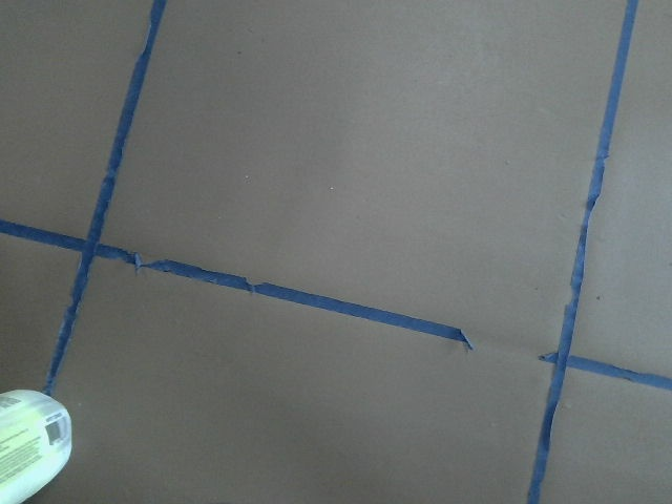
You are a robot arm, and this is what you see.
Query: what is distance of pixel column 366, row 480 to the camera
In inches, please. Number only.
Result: 15.2
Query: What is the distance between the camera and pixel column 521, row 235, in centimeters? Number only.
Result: 41.2
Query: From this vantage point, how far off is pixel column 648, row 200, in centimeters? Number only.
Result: 42.3
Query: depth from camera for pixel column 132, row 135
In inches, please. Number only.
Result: 15.5
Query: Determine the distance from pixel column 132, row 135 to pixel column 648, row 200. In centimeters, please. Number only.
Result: 44.1
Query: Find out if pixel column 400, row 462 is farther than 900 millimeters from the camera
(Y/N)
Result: N
